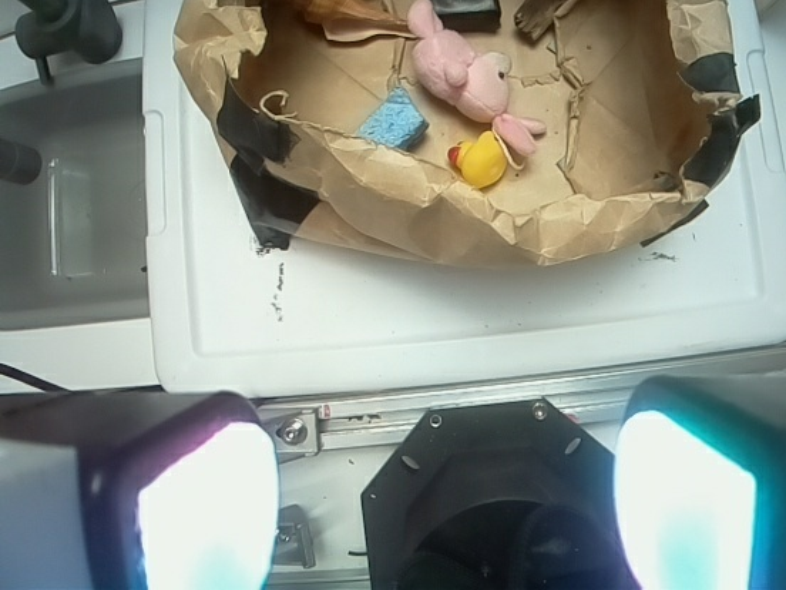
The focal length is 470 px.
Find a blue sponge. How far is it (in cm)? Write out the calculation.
Pixel: (396, 121)
Opposite edges: (377, 109), (417, 143)
Size in pixels = sqrt((417 - 377)^2 + (143 - 109)^2) = 52 px
Actual size: about 3.1 cm
Distance = focal length * actual size / size in pixels = 470 * 3.1 / 52 = 28.0 cm
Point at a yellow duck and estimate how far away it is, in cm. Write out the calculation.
Pixel: (481, 163)
Opposite edges: (461, 170), (503, 149)
Size in pixels = sqrt((503 - 461)^2 + (170 - 149)^2) = 47 px
Actual size: about 2.8 cm
Distance = focal length * actual size / size in pixels = 470 * 2.8 / 47 = 28.0 cm
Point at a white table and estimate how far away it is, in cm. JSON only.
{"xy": [470, 312], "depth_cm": 29.0}
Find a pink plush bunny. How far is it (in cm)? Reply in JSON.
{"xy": [459, 71], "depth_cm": 26.8}
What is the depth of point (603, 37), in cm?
30.1
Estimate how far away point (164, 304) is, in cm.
29.2
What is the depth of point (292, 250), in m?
0.29
